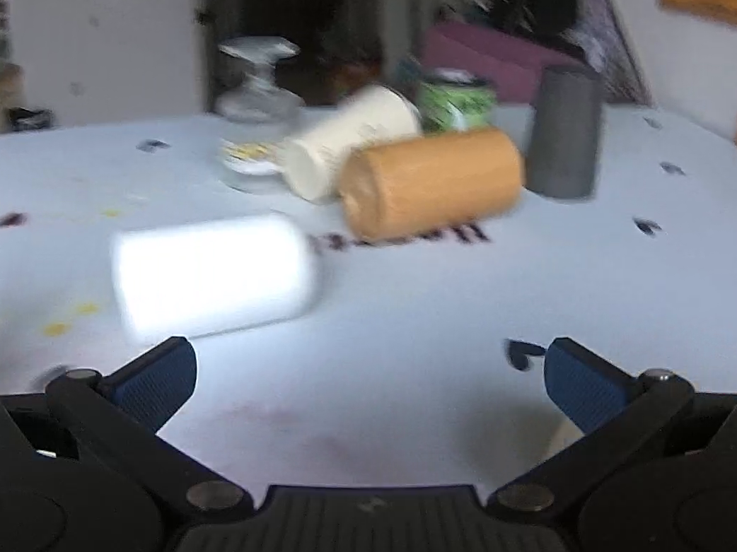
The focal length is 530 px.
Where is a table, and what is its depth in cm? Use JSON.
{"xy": [513, 304], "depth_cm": 31.5}
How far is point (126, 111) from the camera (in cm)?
272.4
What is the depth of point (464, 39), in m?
1.301
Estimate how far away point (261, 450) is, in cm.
21.3
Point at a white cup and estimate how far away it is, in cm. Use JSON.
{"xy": [213, 276], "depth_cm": 26.3}
